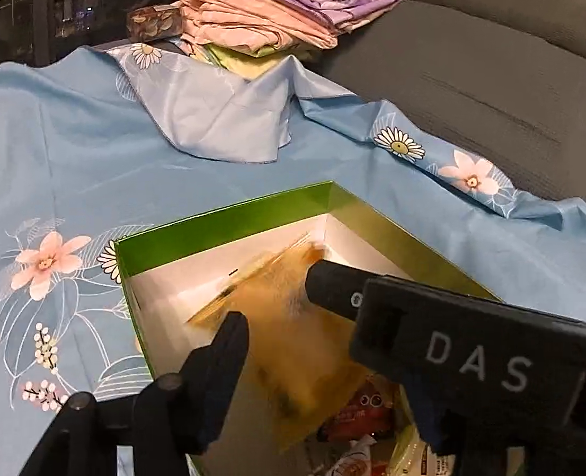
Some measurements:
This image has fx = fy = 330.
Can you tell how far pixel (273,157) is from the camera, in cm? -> 48.5 cm
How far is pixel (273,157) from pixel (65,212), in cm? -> 31.5 cm
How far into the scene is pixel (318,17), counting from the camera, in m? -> 0.493 m
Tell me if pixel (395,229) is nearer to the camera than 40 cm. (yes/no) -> yes
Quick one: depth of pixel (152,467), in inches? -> 2.0 in
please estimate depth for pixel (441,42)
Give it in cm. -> 48.1 cm
